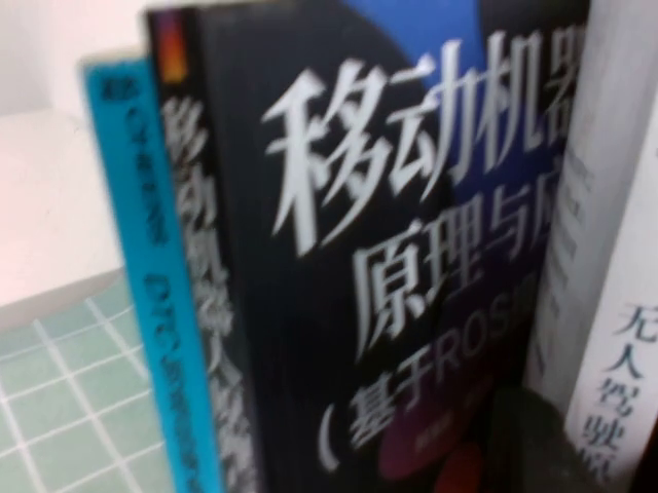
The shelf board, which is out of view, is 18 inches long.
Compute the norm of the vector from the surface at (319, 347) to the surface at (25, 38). 90.7 cm
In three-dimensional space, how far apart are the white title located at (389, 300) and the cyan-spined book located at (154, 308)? 4.3 cm
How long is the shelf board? The shelf board is 18 inches long.
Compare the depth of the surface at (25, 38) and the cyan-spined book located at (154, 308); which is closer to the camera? The cyan-spined book located at (154, 308)
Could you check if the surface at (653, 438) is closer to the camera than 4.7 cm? No
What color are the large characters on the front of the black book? The large characters on the front of the black book are white.
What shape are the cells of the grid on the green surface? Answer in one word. Square
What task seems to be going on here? Handling upright books
